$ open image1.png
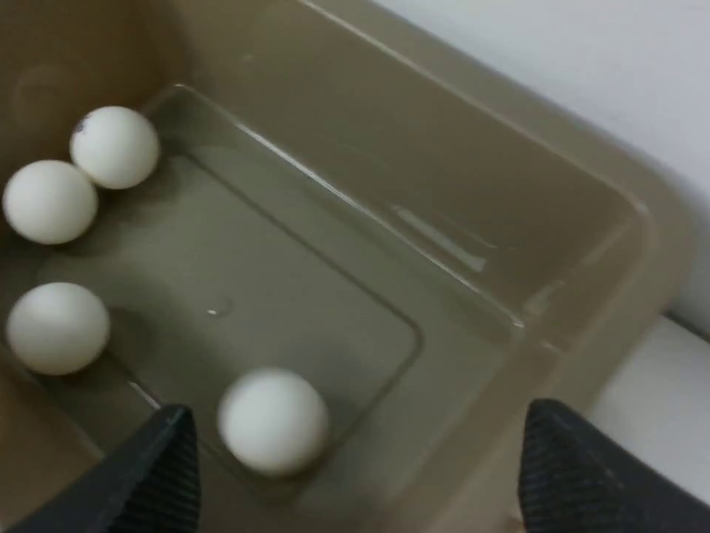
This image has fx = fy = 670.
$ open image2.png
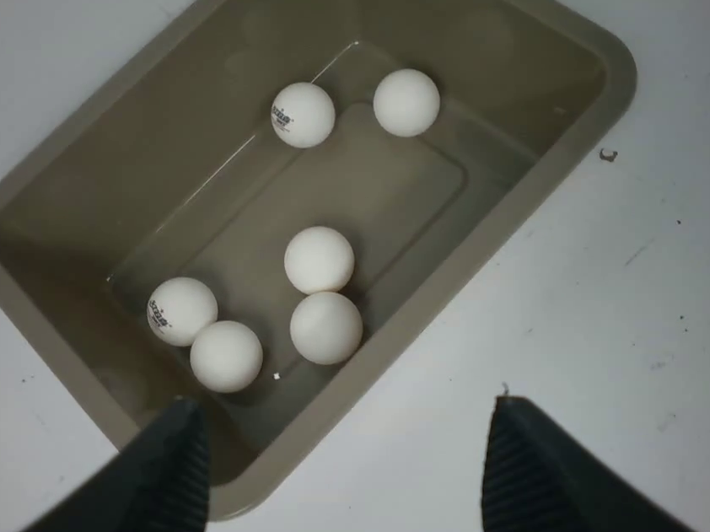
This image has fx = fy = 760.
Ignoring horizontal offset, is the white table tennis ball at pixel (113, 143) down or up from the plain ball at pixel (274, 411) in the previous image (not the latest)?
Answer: up
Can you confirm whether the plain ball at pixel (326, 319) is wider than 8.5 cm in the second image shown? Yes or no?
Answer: No
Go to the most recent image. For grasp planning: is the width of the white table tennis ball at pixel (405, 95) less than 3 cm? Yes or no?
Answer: No
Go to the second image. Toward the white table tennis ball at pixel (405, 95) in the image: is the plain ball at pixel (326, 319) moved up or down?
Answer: up
